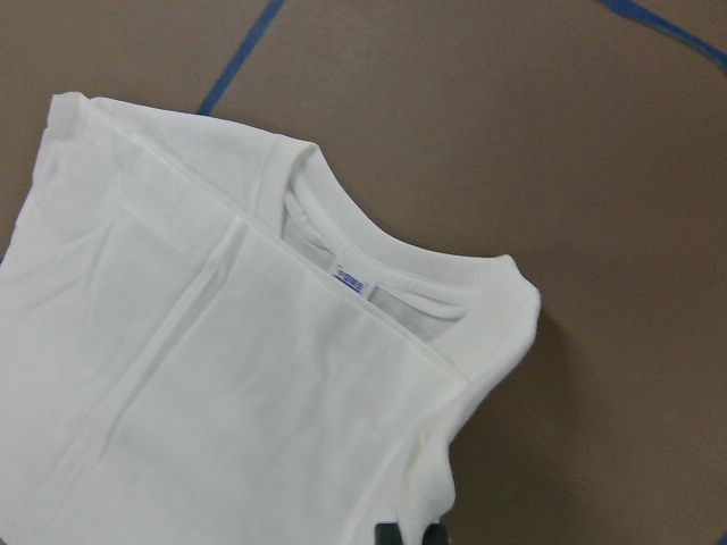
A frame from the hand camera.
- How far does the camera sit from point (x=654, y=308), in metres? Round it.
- Its depth is about 0.28 metres.
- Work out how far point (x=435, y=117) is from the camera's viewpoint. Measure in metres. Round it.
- Maybe 0.32 metres.
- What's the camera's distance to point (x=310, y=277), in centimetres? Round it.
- It's about 33 centimetres away.
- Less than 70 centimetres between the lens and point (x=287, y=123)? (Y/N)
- Y
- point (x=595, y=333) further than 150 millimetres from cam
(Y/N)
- Y
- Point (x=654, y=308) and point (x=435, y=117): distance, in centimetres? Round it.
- Roughly 16 centimetres in a straight line.
